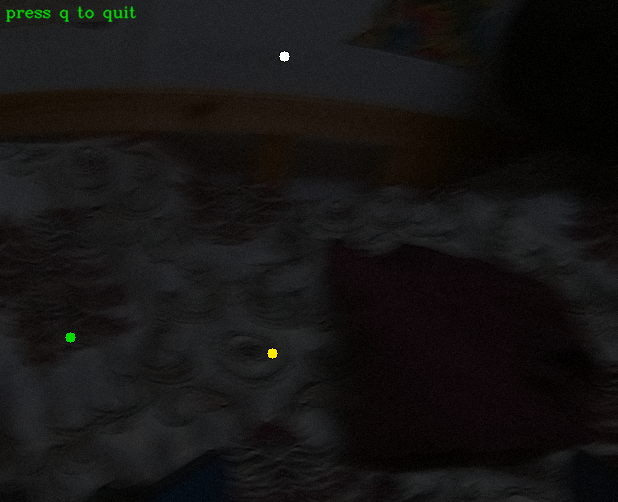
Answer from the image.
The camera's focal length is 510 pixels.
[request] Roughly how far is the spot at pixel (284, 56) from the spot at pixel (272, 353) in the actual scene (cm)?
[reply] About 46.6 centimeters.
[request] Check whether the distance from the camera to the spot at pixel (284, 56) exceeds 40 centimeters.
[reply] Yep.
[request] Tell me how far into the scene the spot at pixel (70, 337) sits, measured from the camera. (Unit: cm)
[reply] About 40.1 centimeters.
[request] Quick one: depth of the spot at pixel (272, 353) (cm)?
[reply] About 43.6 centimeters.
